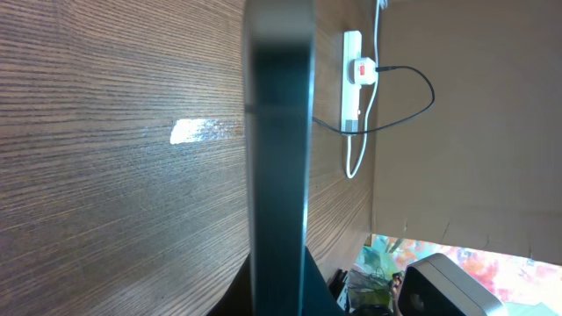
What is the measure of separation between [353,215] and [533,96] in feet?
1.81

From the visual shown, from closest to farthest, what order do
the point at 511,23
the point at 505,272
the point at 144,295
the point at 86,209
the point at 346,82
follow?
the point at 86,209, the point at 144,295, the point at 346,82, the point at 511,23, the point at 505,272

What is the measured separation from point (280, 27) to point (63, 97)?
0.15 metres

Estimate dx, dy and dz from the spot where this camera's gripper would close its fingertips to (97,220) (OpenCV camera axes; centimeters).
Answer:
(-10.5, 0.2, 6.7)

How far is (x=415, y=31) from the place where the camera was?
819 mm

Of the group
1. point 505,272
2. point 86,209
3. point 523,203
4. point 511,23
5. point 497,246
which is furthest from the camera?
point 505,272

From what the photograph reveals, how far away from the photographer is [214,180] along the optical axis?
249 millimetres

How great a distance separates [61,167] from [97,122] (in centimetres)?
3.0

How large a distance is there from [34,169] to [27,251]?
39 millimetres

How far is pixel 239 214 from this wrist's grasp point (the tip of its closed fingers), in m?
0.20

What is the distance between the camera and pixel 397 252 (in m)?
2.42

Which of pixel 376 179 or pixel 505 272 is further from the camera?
pixel 505 272

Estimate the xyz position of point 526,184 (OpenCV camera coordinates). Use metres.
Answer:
(0.661, 0.070, 0.761)

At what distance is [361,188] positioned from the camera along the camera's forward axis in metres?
0.79

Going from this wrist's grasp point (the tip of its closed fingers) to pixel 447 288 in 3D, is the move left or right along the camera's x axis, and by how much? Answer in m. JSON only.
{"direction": "right", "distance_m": 0.084}

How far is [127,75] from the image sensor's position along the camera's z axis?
0.17 meters

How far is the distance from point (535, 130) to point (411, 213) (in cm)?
39.3

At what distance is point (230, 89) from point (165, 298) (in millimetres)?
178

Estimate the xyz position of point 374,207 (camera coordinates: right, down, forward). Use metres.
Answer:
(0.315, 0.165, 0.965)

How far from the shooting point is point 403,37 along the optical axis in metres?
0.84

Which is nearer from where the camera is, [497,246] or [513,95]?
[513,95]

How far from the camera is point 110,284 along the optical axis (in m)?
0.17

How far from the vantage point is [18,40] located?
126mm

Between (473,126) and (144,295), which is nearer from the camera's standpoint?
(144,295)

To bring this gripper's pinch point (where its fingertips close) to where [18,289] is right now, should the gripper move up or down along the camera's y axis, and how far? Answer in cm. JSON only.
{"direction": "down", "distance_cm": 2.8}

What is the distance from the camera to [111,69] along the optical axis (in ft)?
0.53

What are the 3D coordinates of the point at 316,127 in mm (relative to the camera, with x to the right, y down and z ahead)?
(55, -49, 453)
